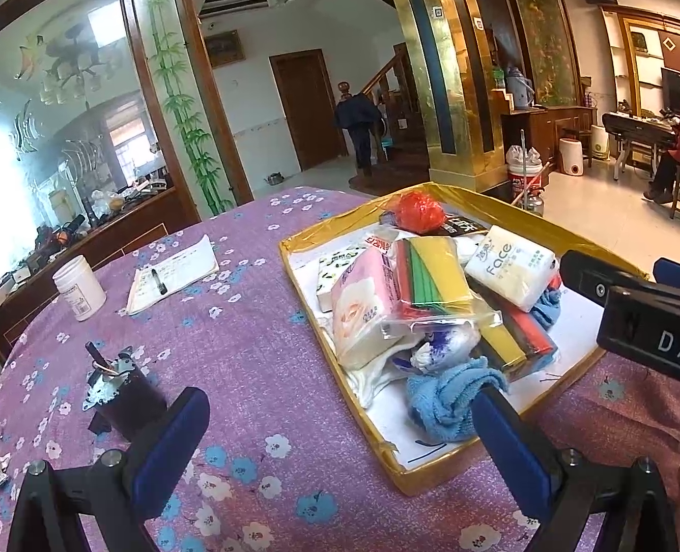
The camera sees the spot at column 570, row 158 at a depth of 99 inches.
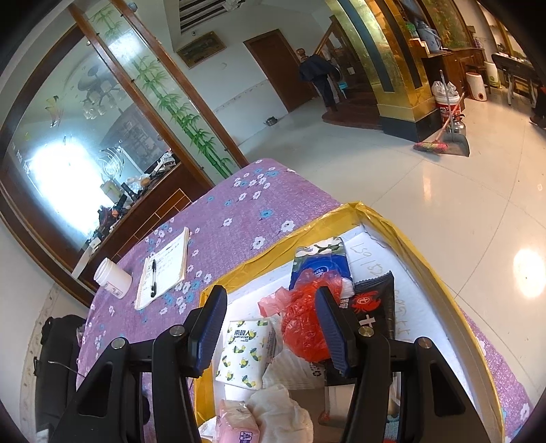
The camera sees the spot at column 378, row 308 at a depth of 5 inches.
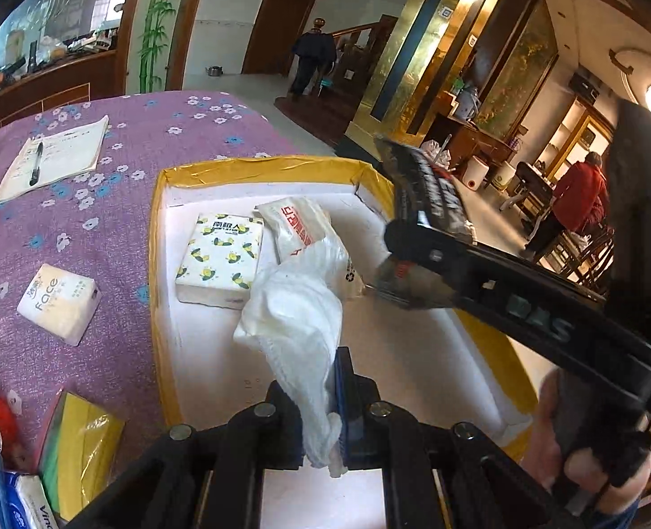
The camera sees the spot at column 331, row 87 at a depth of 110 inches.
